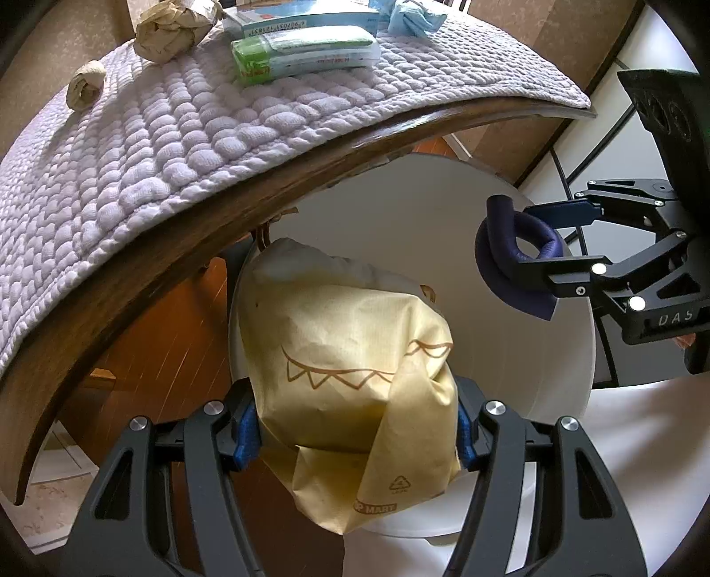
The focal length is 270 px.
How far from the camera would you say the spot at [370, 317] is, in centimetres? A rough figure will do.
Roughly 8 cm.
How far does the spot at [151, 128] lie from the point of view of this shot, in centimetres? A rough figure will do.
Close to 7 cm.
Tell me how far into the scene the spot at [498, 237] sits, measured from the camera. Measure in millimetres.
Maybe 110 mm.
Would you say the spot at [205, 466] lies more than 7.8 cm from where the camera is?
No
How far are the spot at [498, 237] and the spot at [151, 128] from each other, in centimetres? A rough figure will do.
Roughly 15 cm in a straight line.
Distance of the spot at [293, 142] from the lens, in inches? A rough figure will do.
Around 3 in.
